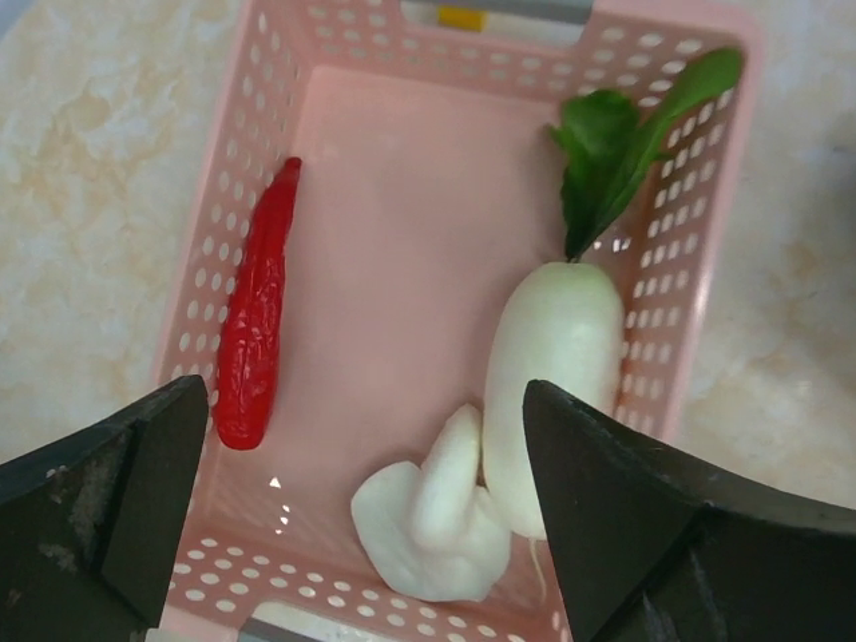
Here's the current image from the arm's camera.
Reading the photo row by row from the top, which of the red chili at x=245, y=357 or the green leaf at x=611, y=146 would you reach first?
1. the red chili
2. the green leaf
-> 2. the green leaf
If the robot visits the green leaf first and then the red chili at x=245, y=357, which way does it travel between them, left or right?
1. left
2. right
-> 1. left
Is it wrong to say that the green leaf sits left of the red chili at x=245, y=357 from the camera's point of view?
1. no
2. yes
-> 2. yes
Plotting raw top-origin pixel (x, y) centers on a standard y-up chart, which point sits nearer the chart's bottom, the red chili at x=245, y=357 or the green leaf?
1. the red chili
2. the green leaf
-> 2. the green leaf
